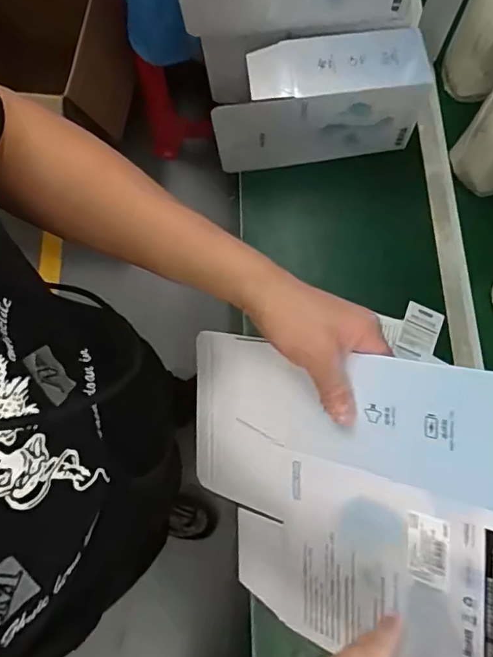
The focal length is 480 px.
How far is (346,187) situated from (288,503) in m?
0.487

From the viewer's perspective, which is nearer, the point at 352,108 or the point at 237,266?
the point at 237,266

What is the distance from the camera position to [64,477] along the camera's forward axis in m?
0.328

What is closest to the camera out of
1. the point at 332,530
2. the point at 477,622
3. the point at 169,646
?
the point at 477,622

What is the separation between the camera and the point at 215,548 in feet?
4.838

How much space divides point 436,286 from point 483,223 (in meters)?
0.576

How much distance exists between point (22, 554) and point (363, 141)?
643 millimetres

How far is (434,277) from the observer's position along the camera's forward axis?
71.4 centimetres

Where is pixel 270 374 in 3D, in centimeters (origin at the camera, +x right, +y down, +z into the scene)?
(2.4, 3.6, 43.6)

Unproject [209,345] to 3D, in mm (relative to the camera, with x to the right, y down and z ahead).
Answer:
(-34, 12, 479)

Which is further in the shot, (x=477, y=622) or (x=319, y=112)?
(x=319, y=112)

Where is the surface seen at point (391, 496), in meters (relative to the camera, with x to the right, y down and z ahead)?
(0.110, 0.120, 0.372)

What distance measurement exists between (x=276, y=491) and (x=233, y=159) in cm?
45.9

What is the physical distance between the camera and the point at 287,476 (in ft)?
1.431

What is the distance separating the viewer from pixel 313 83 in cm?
60.0

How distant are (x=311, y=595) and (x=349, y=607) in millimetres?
38

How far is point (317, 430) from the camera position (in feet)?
1.353

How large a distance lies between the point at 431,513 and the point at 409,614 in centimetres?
8.0

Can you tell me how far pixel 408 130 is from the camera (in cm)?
70.0

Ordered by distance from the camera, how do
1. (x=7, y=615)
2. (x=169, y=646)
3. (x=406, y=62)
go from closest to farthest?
(x=7, y=615) → (x=406, y=62) → (x=169, y=646)

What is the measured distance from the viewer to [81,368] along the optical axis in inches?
13.82

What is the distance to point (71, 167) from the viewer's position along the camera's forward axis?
1.198 feet

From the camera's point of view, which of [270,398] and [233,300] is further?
[270,398]
